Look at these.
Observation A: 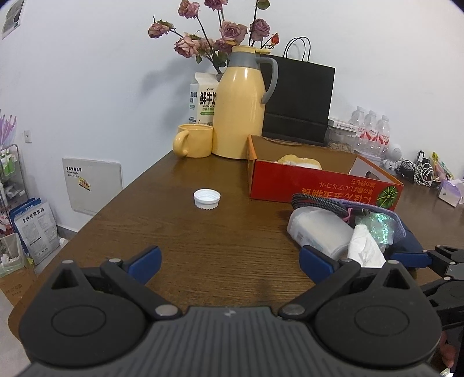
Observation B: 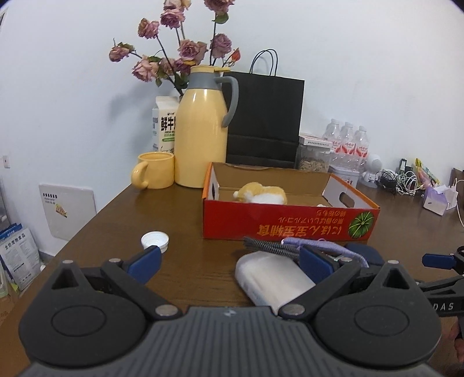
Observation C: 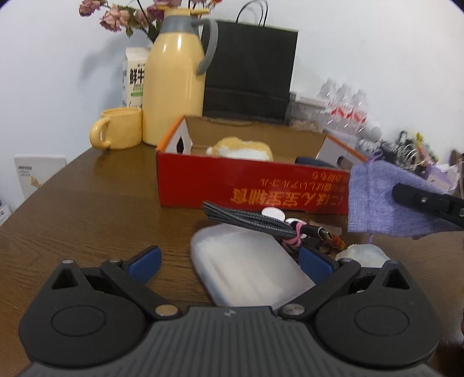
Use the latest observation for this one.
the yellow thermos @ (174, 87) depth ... 383 mm
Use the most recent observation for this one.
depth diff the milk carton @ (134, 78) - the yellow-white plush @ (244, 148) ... 121 mm
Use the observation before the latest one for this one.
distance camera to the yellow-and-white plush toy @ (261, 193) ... 405 mm
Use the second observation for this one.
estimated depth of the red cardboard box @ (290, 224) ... 334 mm
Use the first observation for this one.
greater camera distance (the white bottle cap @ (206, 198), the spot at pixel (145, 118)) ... the spot at pixel (145, 118)
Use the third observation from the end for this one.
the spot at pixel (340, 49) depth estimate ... 608 mm
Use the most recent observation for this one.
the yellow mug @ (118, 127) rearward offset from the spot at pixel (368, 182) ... 188 mm
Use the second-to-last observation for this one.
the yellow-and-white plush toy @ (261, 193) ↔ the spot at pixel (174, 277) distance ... 224 mm
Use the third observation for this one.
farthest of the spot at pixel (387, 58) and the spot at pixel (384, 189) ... the spot at pixel (387, 58)
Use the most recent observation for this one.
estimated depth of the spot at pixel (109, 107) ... 626 mm
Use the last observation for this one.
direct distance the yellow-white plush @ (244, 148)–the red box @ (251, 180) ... 88 mm
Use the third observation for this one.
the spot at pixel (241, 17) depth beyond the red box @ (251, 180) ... 256 mm
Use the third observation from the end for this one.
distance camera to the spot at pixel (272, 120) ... 660 mm
